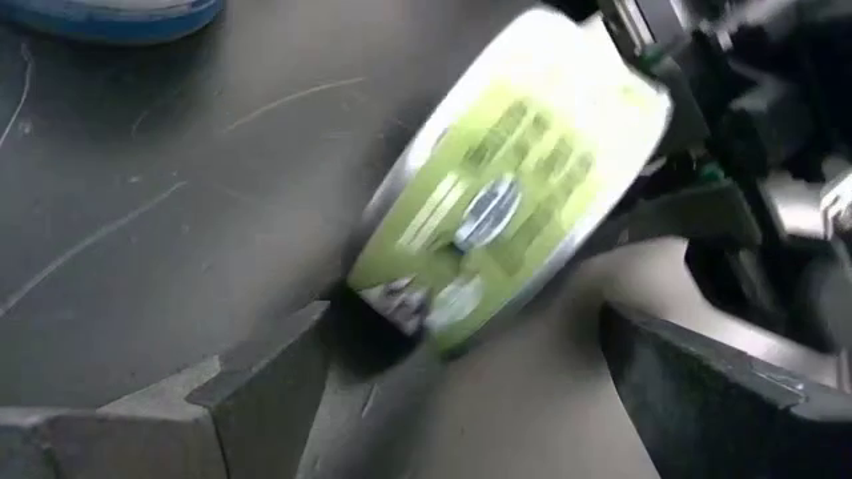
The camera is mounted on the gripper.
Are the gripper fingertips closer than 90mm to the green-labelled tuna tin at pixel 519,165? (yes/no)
yes
